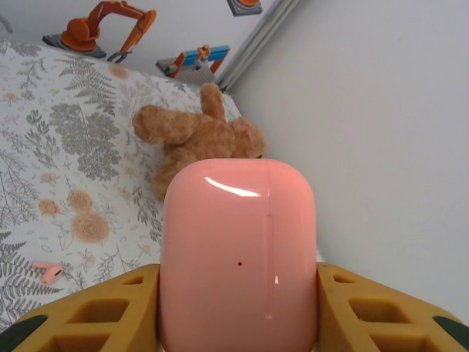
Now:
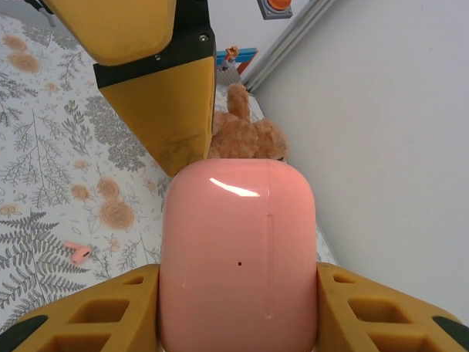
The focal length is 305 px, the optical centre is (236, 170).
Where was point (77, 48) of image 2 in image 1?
[38, 54]
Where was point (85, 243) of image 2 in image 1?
[56, 261]
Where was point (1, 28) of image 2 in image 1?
out of view
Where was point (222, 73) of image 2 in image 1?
[195, 73]
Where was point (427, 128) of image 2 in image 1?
[401, 117]
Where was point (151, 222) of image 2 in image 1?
[128, 232]
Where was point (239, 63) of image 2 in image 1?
[212, 62]
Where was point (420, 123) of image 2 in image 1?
[394, 112]
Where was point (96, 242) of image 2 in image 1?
[68, 258]
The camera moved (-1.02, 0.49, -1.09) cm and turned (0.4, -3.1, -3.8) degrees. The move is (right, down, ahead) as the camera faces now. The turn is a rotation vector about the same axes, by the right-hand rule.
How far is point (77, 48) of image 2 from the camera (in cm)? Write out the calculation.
In image 1: (38, 54)
Lens distortion: small
Without the rotation = (38, 54) rotated by (-0.4, 3.1, 3.8) degrees = (69, 48)
Parallax in x = 69 - 77 = -8 px, too small to triangulate
Depth ≈ 55.3 cm
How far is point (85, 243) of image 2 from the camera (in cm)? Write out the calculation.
In image 1: (56, 261)
Lens distortion: small
Without the rotation = (56, 261) rotated by (-0.4, 3.1, 3.8) degrees = (72, 249)
Parallax in x = 72 - 85 = -13 px
Pixels from centre = 72 - 236 = -164 px
Depth = (focal length × move right - pixels from centre × move ahead) / parallax = (305 × (-1.02) - (-164) × (-1.09)) / (-13) = (-311.1 - 178.76) / (-13) = -489.86 / (-13) = 37.7 cm
